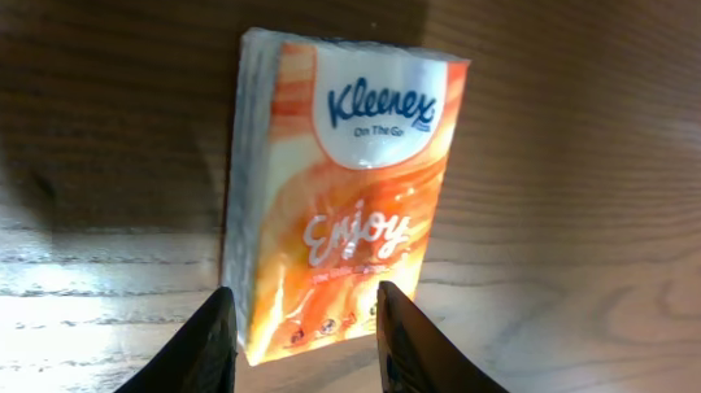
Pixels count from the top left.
The side-to-side move that centers the gripper on the small orange tissue packet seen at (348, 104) is 1.1 cm to the right.
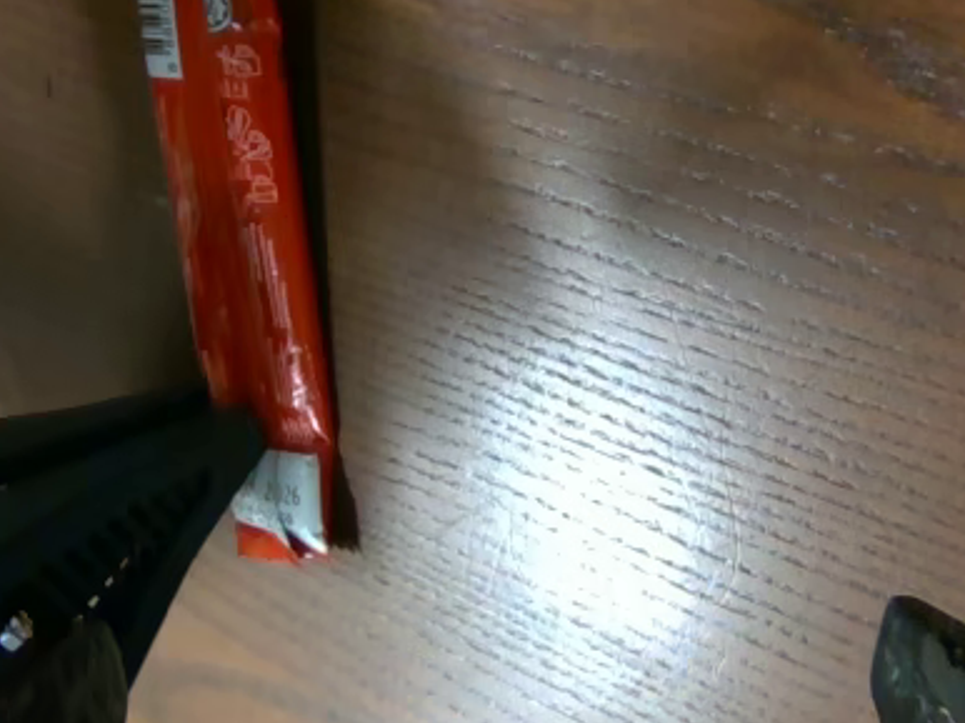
The side-to-side move that centers the gripper on the red packet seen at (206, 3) is 5.2 cm to the left.
